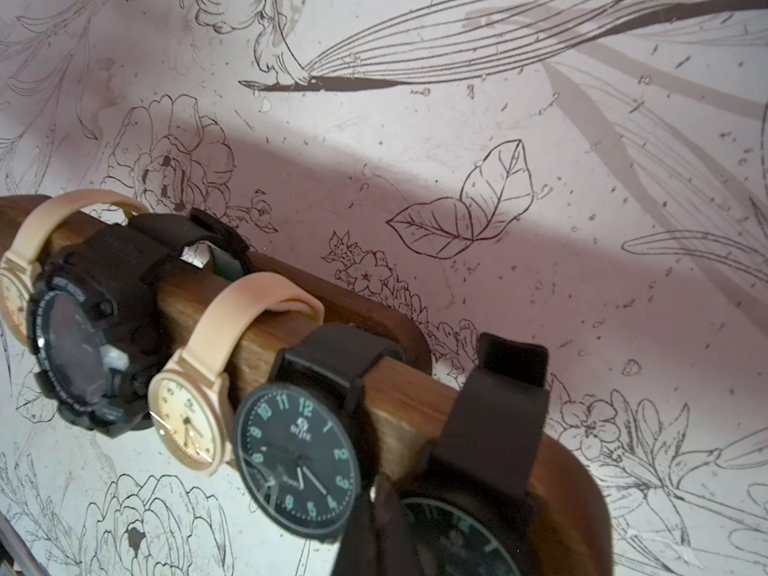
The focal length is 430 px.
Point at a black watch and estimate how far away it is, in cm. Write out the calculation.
Position in the image: (101, 346)
Endpoints: (48, 259), (171, 339)
Apparent size = √((171 - 48)² + (339 - 259)²) = 147 px
Physical size ≈ 4.4 cm
Depth = focal length · physical size / apparent size = 430 · 4.4 / 147 = 12.9 cm
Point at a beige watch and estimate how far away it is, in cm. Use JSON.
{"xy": [189, 388], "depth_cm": 12.0}
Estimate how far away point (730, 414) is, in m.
0.148
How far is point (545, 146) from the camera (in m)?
0.174
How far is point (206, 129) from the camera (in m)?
0.247
